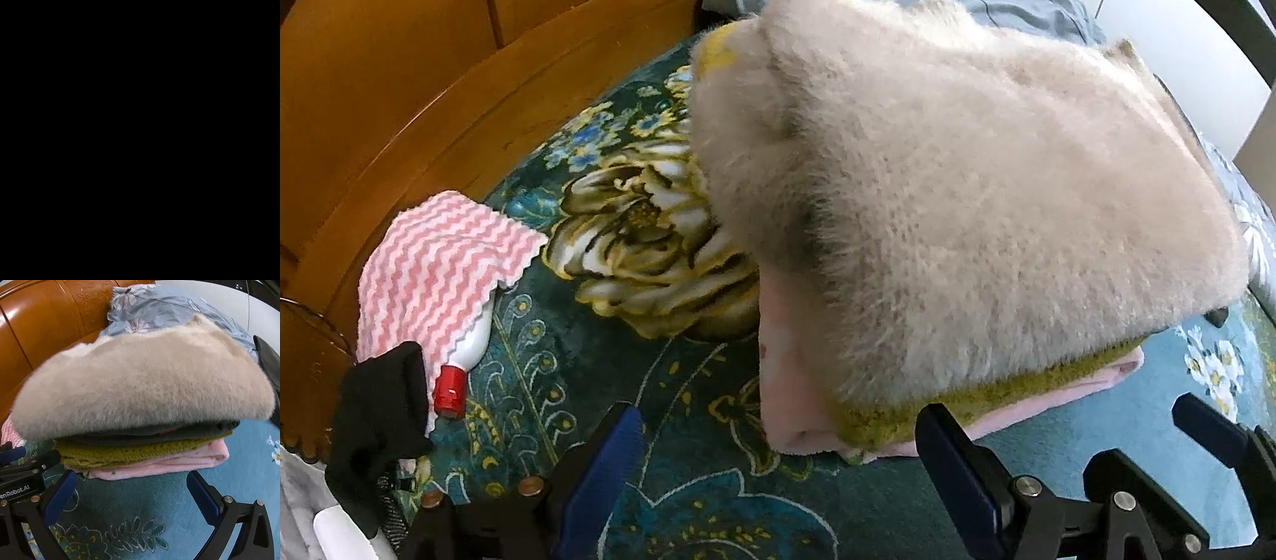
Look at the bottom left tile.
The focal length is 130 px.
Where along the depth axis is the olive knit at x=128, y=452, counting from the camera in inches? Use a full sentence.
The distance from the camera to the olive knit at x=128, y=452 is 6.8 inches.

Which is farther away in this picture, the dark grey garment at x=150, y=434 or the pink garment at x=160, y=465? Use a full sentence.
Between the dark grey garment at x=150, y=434 and the pink garment at x=160, y=465, the one lying at greater depth is the pink garment.

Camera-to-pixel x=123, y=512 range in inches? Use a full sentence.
Along the camera's viewing axis, pixel x=123, y=512 is 7.2 inches out.

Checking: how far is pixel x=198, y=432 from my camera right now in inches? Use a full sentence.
Judging by eye, pixel x=198, y=432 is 6.1 inches from the camera.

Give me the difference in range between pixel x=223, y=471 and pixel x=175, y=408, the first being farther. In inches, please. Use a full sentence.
Behind pixel x=175, y=408, at a greater camera distance, sits pixel x=223, y=471, by 3.8 inches.

